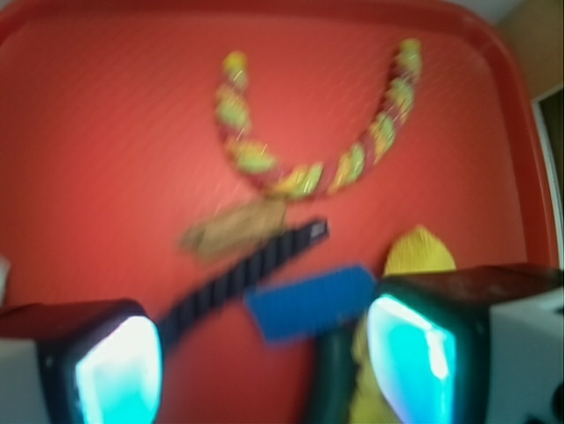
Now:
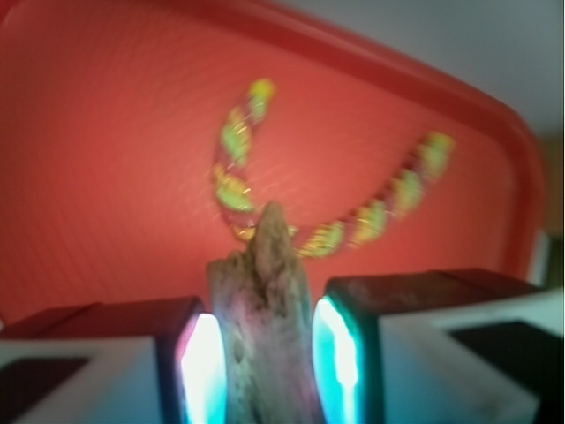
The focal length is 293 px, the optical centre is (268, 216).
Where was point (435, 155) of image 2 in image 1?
[411, 58]
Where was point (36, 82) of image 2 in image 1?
[35, 120]
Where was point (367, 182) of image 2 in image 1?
[361, 103]
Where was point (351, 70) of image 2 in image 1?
[308, 14]
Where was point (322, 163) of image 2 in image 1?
[315, 101]
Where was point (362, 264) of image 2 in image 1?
[386, 177]
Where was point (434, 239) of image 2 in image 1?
[442, 134]
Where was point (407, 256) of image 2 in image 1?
[424, 157]
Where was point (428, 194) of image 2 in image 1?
[419, 96]
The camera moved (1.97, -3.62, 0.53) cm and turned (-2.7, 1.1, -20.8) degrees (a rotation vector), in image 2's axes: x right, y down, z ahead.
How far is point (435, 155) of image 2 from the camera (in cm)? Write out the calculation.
Match in image 1: (411, 58)
Lens distortion: too large to triangulate
Depth by eye ≈ 18.3 cm
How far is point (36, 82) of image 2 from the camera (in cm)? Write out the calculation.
Match in image 1: (35, 120)
Lens distortion: too large to triangulate
Depth by eye ≈ 15.5 cm
